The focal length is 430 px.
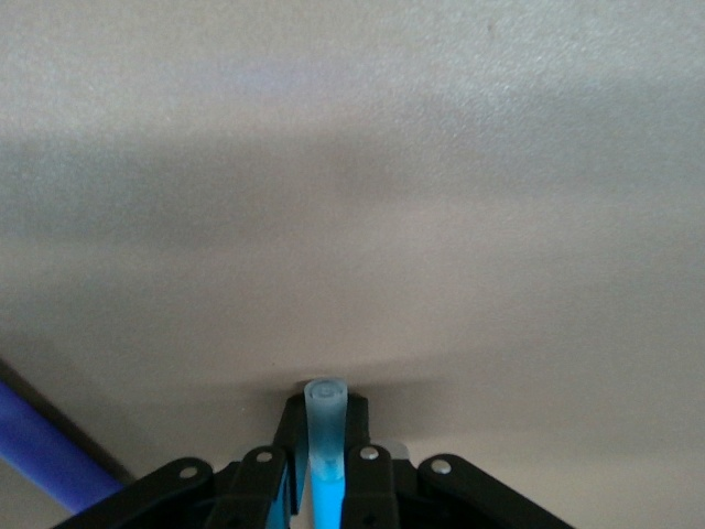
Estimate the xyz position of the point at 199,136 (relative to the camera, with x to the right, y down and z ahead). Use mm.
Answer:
(-48, -40, 131)

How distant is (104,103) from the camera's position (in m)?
0.127

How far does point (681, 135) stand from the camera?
0.138 meters

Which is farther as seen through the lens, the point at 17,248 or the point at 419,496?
the point at 17,248

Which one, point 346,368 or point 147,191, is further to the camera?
point 346,368

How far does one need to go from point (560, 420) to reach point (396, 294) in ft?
0.292

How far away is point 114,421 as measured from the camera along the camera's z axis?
16.1 centimetres

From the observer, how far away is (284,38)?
0.406ft

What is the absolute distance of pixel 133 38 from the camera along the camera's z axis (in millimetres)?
122

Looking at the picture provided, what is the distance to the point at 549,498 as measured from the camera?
185 mm

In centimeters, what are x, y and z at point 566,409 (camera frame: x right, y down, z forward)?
(8.5, 5.8, 17.0)

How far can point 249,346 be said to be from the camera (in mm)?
154

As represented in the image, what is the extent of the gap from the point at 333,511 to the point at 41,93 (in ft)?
0.549

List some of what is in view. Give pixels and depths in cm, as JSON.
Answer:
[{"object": "blue marker", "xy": [327, 431], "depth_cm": 14.8}]

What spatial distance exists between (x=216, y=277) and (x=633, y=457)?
0.187 meters

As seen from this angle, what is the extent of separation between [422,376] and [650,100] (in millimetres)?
120

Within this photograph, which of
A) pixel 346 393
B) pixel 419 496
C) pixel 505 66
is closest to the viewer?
pixel 419 496

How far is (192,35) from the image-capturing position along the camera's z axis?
0.122 metres
